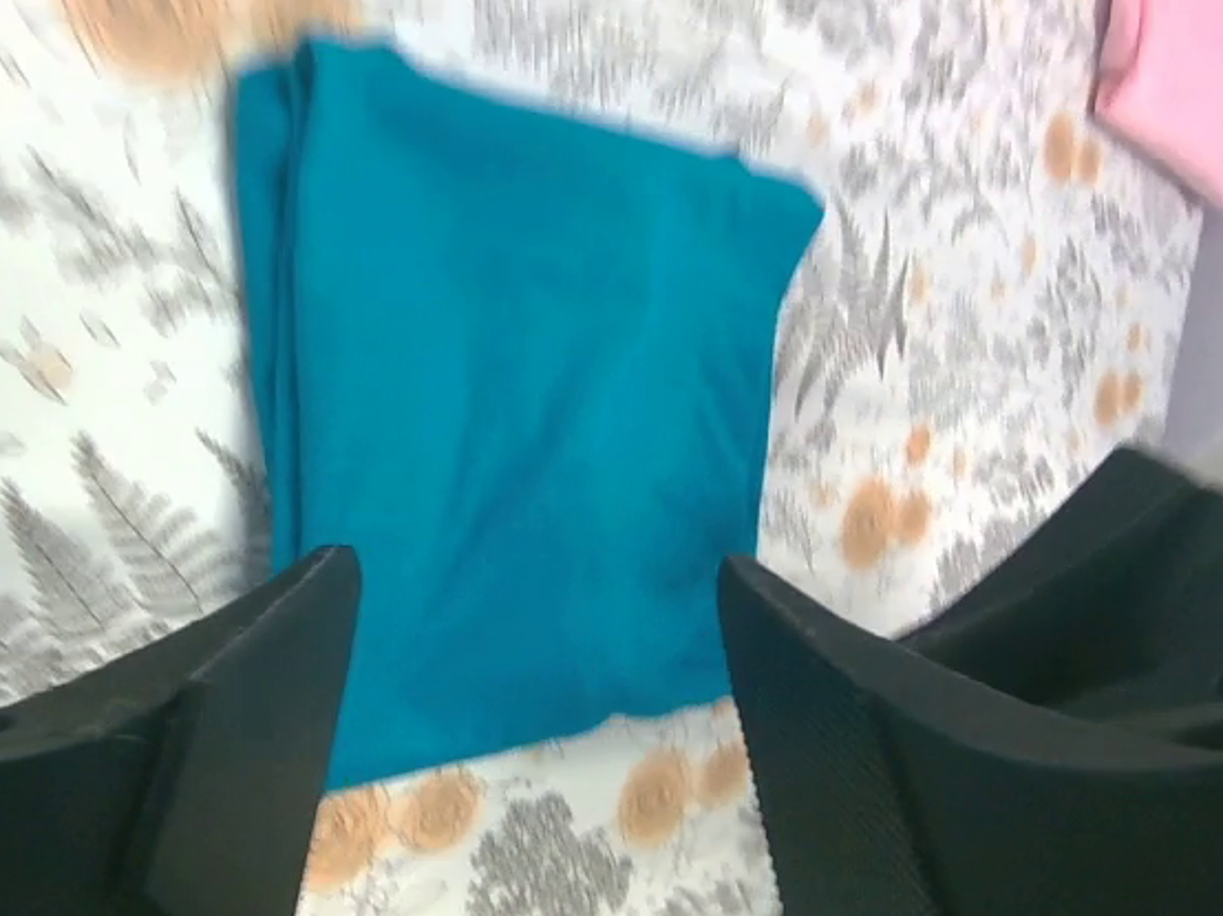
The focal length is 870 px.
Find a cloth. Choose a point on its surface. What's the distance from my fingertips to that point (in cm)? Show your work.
Where the fingertips would meet: at (531, 571), depth: about 14.9 cm
Cloth: at (515, 305), depth: about 27.1 cm
Forward = object depth - fingertip depth = 27.1 - 14.9 = 12.2 cm
Right of the fingertips: about -0.6 cm
Down from the fingertips: about -6.8 cm
Distance = sqrt(forward^2 + right^2 + down^2) = sqrt(12.2^2 + (-0.6)^2 + (-6.8)^2) = 14.0 cm
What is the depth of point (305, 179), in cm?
23.0
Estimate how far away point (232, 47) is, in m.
0.224
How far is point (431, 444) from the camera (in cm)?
26.2
